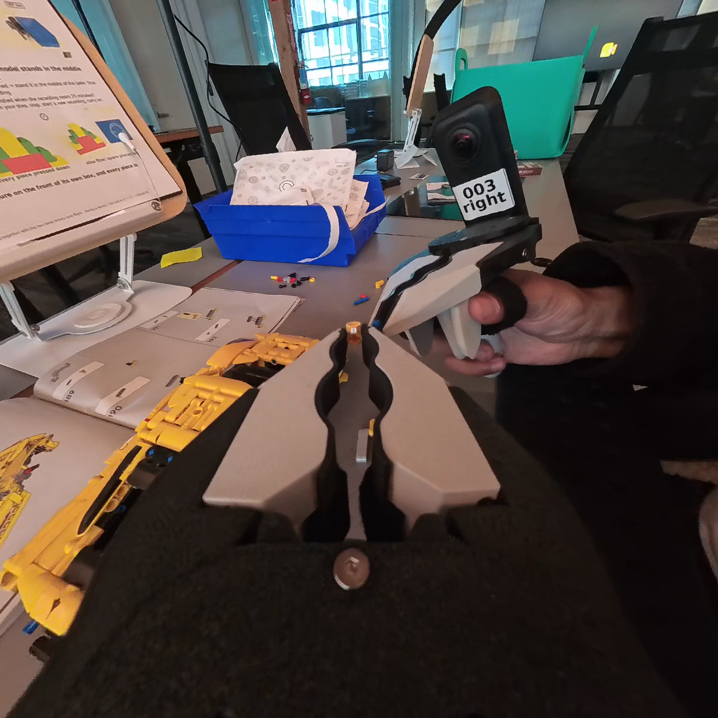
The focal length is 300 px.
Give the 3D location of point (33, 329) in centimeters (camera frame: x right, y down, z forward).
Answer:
(-43.1, -3.9, 39.8)

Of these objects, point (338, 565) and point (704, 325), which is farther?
point (704, 325)

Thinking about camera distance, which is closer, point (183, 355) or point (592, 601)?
point (592, 601)

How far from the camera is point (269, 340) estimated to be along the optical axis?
1.028ft

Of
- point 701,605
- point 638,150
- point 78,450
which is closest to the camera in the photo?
point 701,605

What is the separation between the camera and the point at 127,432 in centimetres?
27.1

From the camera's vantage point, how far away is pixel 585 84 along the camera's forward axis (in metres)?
4.735

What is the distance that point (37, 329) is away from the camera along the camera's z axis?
0.407 metres

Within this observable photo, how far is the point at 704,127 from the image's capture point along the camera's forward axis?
0.755m

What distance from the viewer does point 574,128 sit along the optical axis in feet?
15.115

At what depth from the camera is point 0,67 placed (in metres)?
0.301

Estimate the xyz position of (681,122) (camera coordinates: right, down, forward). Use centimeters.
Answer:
(85.3, -62.4, 79.6)

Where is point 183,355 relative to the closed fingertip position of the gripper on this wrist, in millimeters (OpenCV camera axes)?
(-210, 10, 207)

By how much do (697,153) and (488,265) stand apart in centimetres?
109.9

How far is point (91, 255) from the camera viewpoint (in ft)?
7.620

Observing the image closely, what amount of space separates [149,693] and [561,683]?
5.2cm

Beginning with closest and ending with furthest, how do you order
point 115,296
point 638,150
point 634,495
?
1. point 634,495
2. point 115,296
3. point 638,150

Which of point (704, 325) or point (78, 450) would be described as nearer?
point (704, 325)

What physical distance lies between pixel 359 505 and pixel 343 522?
1.6cm

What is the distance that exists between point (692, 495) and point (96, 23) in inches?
201.28

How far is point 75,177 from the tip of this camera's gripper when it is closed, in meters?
0.415

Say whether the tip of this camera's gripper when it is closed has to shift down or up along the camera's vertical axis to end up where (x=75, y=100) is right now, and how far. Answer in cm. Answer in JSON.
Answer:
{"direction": "up", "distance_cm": 28.4}

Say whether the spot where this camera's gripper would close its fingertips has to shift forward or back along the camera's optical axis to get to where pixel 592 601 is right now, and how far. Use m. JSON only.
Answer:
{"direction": "back", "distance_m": 0.103}

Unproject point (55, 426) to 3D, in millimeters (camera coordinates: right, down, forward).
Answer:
(-271, 60, 269)

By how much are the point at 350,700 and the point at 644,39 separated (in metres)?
1.526

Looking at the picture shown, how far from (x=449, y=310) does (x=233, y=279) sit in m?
0.458

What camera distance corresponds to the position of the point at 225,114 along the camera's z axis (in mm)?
3755
